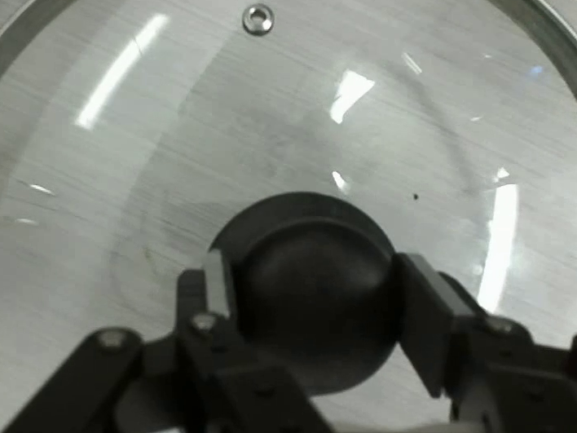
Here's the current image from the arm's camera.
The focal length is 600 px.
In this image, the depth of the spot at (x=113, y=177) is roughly 11 in.
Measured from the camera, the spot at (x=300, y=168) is 11 in away.
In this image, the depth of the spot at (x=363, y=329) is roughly 6 in.
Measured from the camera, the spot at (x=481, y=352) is 5 in away.
